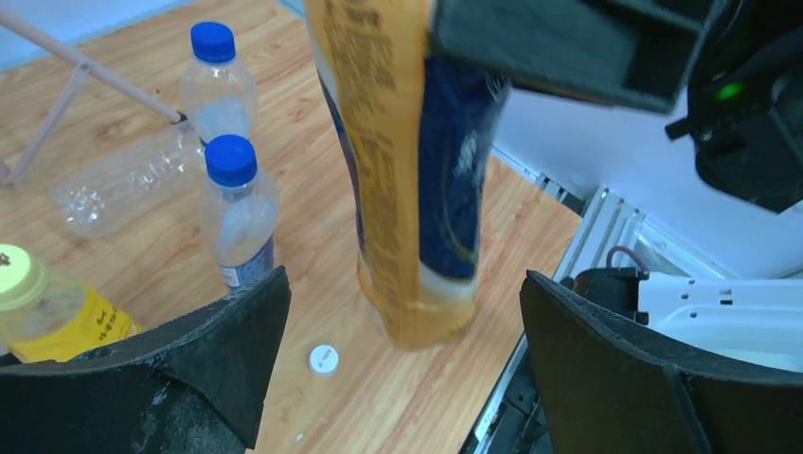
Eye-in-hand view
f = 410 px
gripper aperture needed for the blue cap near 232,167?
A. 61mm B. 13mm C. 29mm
C
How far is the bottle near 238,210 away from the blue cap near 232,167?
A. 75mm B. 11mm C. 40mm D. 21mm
C
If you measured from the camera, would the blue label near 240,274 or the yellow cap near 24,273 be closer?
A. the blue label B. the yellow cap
B
